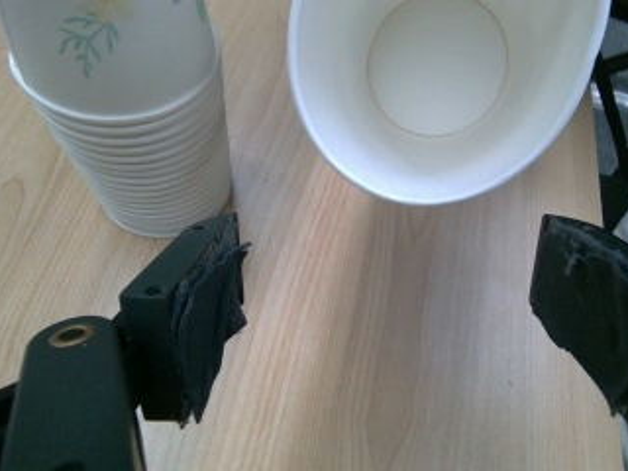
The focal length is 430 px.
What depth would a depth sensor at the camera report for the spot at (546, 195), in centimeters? Approx. 27.7 cm
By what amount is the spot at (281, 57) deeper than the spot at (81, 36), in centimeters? Approx. 17.5 cm
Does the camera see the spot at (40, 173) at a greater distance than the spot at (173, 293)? Yes
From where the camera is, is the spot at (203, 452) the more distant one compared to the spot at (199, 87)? Yes
